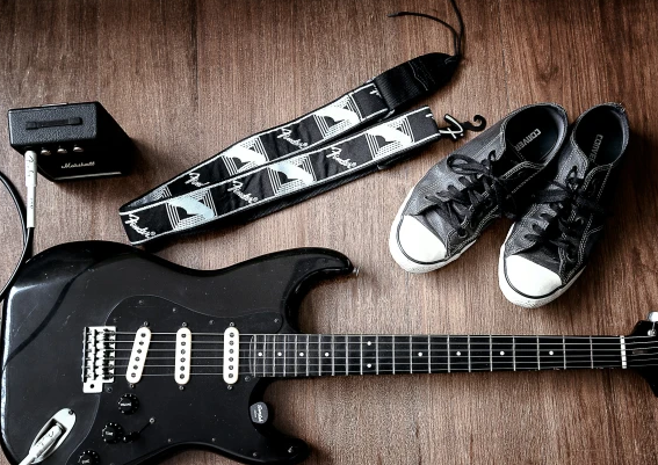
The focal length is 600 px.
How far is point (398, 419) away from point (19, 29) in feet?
3.61

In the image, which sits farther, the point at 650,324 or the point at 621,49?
the point at 621,49

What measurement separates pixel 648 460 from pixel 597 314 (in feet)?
0.96

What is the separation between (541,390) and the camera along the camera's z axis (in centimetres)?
113

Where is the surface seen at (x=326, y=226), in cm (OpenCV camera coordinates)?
(0, -1, 120)

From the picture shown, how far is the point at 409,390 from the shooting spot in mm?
1127

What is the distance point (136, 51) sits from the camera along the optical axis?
1.27m

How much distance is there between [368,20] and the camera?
127cm

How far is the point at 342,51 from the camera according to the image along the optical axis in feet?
4.13

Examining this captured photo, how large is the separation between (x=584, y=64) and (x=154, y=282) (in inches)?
38.5

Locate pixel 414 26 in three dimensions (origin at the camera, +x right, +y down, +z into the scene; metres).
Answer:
(0.18, -0.44, 1.27)

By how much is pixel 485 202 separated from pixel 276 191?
40 centimetres

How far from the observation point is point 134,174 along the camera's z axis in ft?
4.01

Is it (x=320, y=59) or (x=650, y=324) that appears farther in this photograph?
(x=320, y=59)

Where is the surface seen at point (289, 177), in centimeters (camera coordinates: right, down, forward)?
(-8, -11, 119)

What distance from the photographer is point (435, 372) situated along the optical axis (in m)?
1.04

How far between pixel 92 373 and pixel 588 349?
34.0 inches

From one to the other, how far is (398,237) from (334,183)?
176 mm

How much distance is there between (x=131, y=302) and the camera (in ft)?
3.46

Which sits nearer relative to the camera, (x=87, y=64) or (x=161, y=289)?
(x=161, y=289)

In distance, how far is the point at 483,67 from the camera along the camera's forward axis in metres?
1.25
